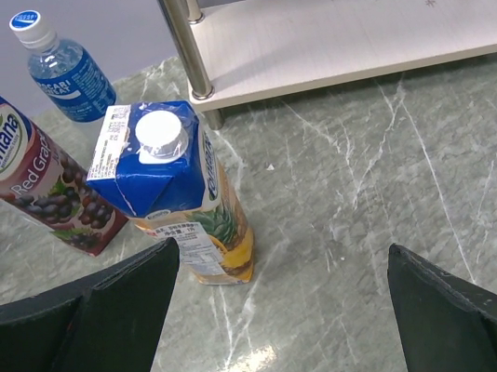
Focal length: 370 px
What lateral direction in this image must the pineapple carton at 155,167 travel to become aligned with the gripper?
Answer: Right.
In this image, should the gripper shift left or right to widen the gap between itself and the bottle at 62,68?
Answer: Right.
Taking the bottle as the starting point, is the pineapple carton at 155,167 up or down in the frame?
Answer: Down.
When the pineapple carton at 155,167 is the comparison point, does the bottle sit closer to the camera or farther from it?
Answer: Farther.
